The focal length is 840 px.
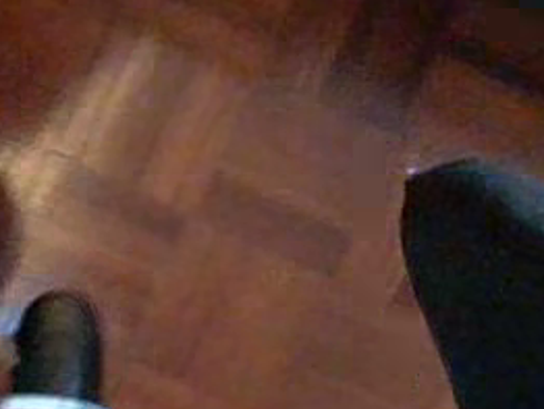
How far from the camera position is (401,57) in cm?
65.7

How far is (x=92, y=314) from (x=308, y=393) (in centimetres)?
17.7

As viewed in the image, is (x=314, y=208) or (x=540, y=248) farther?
(x=314, y=208)

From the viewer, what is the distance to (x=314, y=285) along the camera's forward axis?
650mm

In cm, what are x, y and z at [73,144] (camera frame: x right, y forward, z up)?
(-15.0, 61.9, 4.5)

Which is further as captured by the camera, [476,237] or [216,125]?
[216,125]

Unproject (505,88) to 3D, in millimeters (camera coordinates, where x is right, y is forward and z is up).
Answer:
(173, 668, 86)

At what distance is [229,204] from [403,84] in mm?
159

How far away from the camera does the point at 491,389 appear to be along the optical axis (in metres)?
0.085

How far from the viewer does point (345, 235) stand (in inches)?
25.78

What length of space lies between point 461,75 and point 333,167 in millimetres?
118

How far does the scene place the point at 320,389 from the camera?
64.7 centimetres

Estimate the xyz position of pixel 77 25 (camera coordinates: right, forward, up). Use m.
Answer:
(-0.144, 0.613, 0.132)

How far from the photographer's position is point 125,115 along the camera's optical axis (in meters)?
0.626

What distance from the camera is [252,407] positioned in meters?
0.638

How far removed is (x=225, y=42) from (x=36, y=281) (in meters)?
0.229

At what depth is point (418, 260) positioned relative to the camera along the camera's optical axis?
0.101m

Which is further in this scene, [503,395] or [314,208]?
[314,208]

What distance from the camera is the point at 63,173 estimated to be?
0.618 m

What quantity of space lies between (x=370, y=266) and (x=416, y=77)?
146 millimetres
